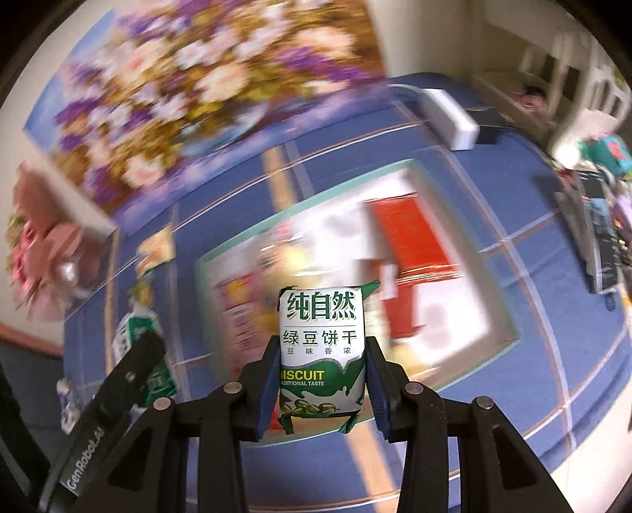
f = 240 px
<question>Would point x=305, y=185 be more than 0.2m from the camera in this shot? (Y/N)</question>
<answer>Y.</answer>
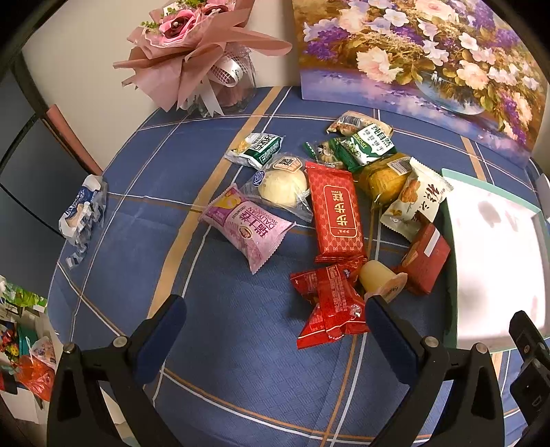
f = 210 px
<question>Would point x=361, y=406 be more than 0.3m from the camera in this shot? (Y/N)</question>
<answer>N.</answer>
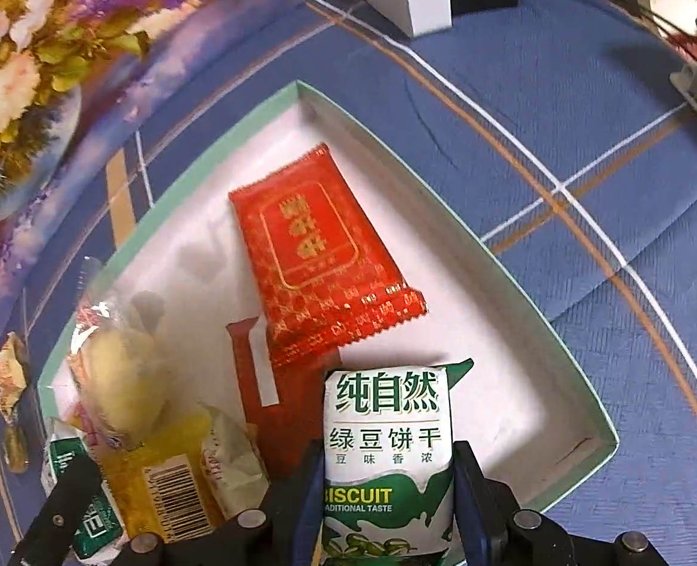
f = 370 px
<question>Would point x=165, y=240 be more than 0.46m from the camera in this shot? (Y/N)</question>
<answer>N.</answer>
